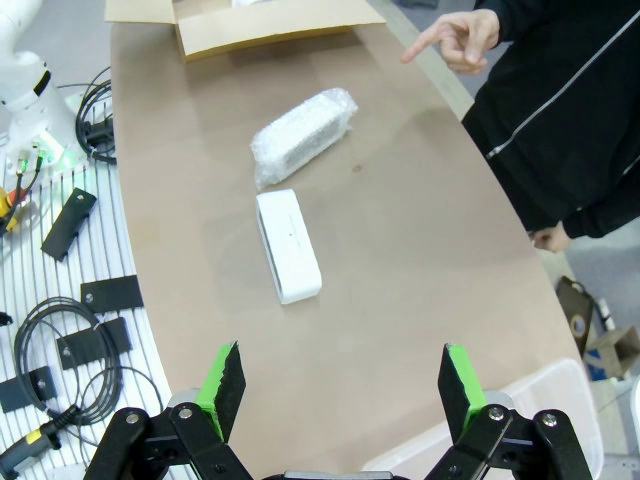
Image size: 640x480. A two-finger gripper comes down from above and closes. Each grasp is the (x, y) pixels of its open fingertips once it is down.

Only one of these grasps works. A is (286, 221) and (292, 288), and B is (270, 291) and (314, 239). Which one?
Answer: B

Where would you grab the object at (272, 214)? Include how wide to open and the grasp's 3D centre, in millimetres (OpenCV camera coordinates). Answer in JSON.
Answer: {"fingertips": [[261, 254], [313, 241]], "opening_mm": 67, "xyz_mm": [-40, 0, 450]}

